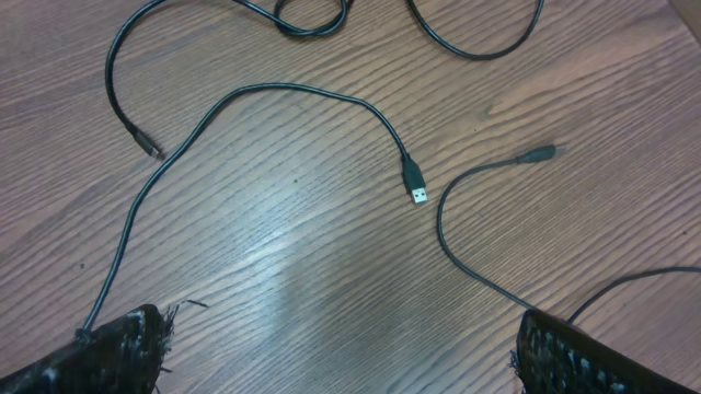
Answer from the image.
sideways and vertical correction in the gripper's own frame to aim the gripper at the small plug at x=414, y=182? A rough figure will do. right 6 cm / down 5 cm
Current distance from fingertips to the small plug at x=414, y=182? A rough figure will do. 24 cm
